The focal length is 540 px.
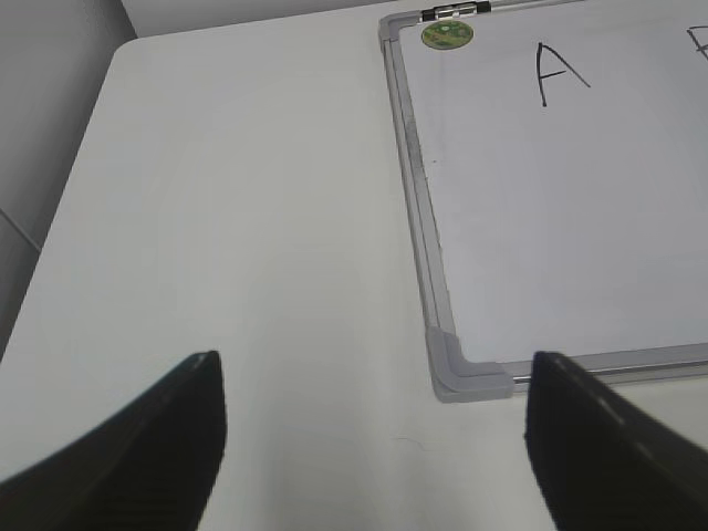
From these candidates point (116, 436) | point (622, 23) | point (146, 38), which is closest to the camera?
point (116, 436)

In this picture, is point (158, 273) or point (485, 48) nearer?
point (158, 273)

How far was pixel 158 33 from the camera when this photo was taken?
2.368ft

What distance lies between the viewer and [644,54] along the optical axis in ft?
1.720

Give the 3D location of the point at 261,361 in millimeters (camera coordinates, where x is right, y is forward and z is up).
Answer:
(-65, 380, -79)

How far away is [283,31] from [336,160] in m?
0.236

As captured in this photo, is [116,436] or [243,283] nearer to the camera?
[116,436]

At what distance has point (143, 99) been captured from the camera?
594mm

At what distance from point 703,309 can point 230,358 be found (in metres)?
0.318

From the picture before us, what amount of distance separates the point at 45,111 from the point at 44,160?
56mm

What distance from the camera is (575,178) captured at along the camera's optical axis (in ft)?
1.447

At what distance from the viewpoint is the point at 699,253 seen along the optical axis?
0.384 meters

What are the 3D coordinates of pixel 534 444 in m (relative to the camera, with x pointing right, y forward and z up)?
(0.037, 0.113, -0.040)

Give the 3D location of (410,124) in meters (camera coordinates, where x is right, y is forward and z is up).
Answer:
(0.053, 0.508, 0.115)

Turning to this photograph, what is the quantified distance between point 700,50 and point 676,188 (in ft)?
0.619

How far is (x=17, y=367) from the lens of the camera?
0.403 meters

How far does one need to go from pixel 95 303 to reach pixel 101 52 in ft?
1.389

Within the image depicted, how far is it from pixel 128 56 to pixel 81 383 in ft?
1.388

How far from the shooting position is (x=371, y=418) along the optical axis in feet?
1.132

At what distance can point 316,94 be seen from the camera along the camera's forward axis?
0.559 meters

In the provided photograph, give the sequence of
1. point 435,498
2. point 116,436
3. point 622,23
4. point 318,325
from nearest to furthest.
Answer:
point 116,436 < point 435,498 < point 318,325 < point 622,23

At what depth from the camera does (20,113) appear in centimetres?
55.2

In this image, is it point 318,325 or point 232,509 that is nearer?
point 232,509
